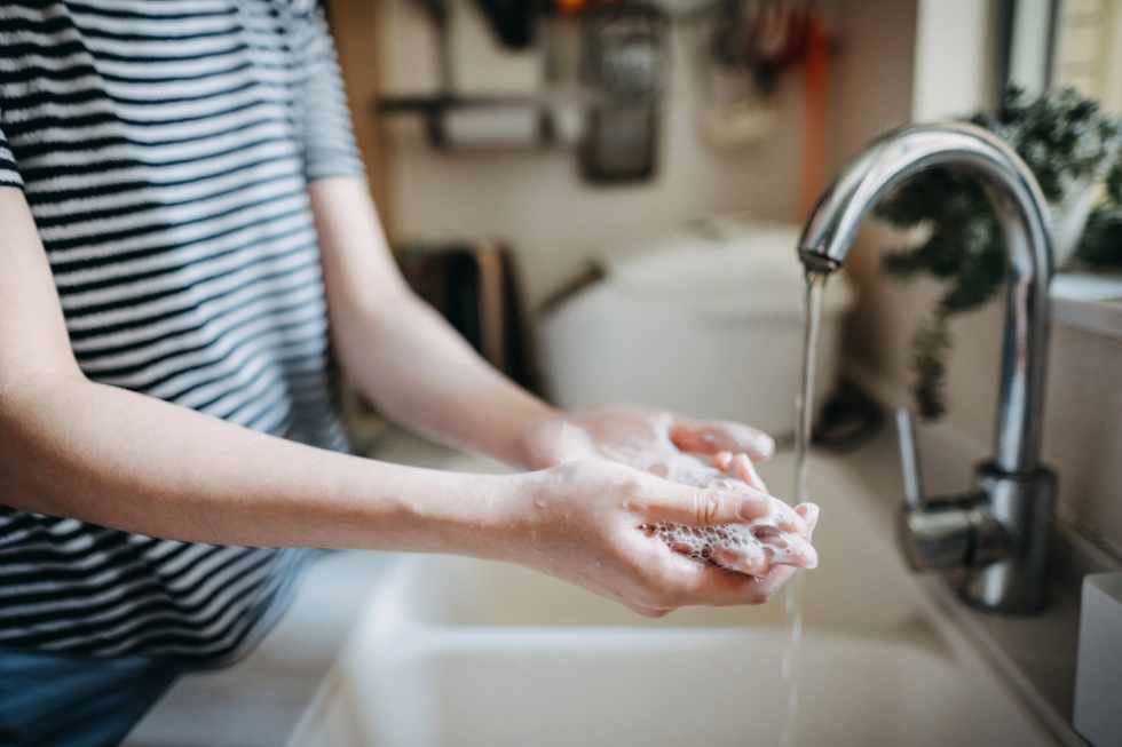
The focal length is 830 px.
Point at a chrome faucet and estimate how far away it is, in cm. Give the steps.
Pixel: (1016, 467)
Endpoints: (930, 127), (1012, 611)
Size in the image = sqrt((1012 - 930)^2 + (611 - 127)^2) = 491 px
Real size ≈ 29.3 cm
Depth = focal length * real size / size in the image = 830 * 29.3 / 491 = 49.5 cm
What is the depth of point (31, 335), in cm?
38.3
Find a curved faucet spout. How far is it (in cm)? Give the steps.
Pixel: (1019, 244)
Endpoints: (889, 134), (1036, 467)
Size in the image = sqrt((1036 - 889)^2 + (467 - 134)^2) = 364 px
Real size ≈ 20.0 cm
Depth = focal length * real size / size in the image = 830 * 20.0 / 364 = 45.6 cm
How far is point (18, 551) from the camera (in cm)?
45.3
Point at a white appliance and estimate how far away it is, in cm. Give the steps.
Pixel: (695, 327)
Endpoints: (542, 346), (848, 304)
Size in the image = sqrt((848 - 542)^2 + (346 - 304)^2) = 309 px
Real size ≈ 31.7 cm
Depth = focal length * real size / size in the image = 830 * 31.7 / 309 = 85.1 cm
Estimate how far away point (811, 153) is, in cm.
113.7
